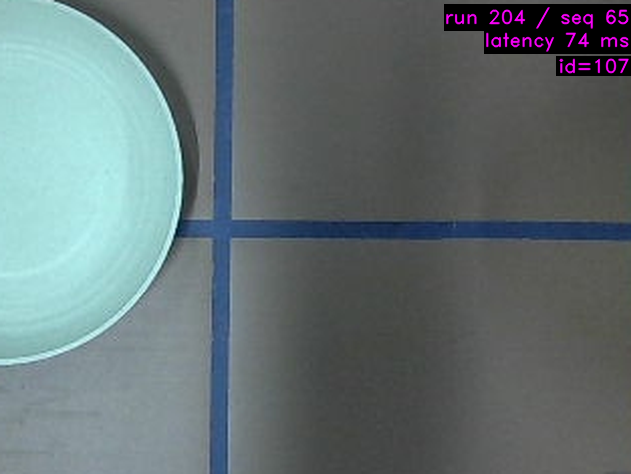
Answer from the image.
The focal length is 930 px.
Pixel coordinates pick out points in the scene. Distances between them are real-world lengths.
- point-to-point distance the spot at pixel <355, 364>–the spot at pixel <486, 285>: 86mm
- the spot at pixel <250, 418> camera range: 539mm
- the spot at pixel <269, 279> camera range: 531mm
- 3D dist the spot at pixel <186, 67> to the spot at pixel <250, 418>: 202mm
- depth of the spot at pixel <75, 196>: 513mm
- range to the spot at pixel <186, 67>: 515mm
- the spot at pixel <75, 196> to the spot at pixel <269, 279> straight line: 118mm
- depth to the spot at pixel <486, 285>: 541mm
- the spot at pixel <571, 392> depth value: 550mm
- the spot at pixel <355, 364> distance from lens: 540mm
